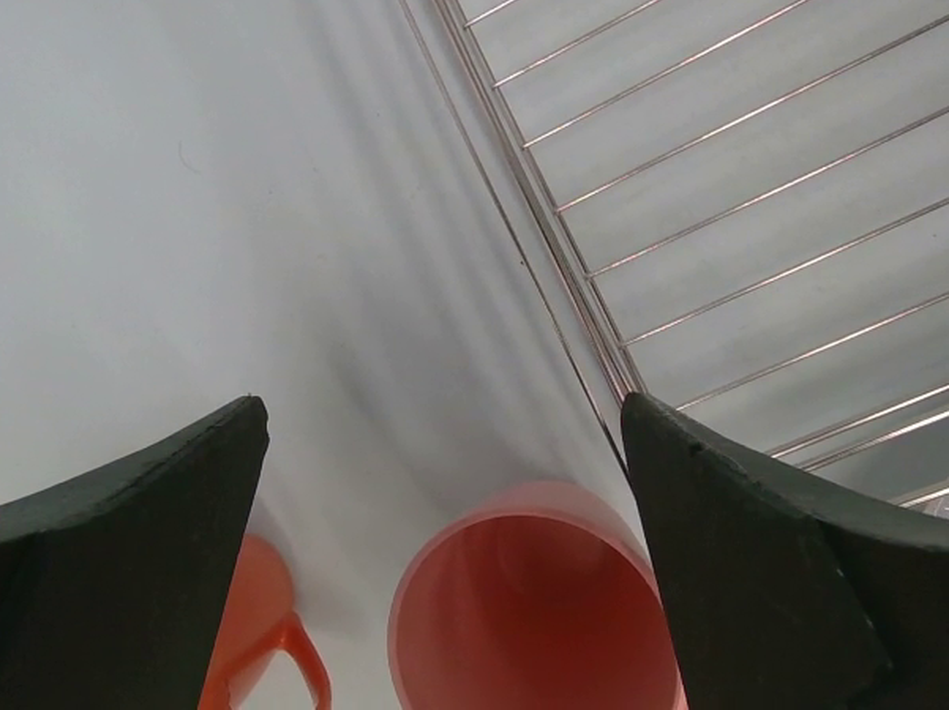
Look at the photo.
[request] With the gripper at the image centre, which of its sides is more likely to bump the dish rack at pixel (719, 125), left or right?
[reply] right
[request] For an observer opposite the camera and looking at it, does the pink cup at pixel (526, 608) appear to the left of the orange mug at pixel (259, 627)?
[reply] yes
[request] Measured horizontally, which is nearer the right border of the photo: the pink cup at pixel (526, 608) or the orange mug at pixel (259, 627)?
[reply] the pink cup
